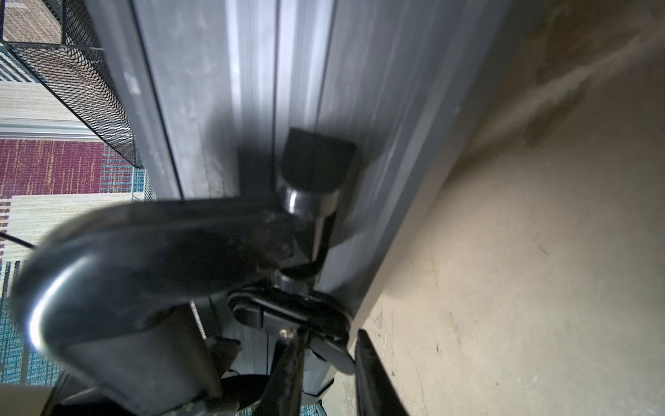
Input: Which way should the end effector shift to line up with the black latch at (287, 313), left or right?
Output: Left.
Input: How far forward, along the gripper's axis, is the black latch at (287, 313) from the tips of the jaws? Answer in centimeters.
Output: 0.5cm.
